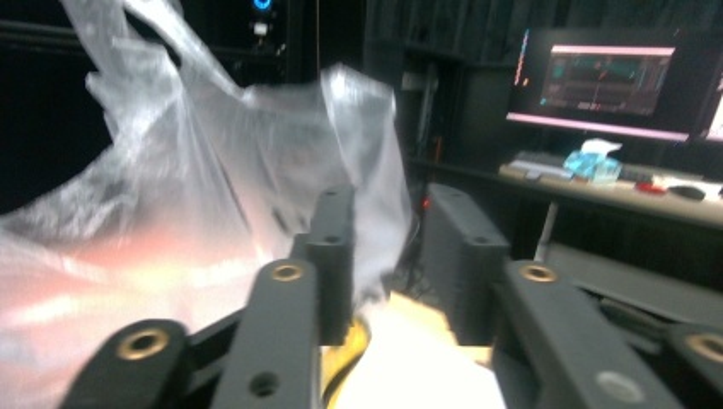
Depth to the lit monitor seen at (609,80), please. Give it in m. Just the number.

1.30

Depth to the spot at pixel (595,43), please. Give it in m. Just the number.

1.31

Depth to the spot at pixel (587,246), please. Give it in m. Just the number.

1.48

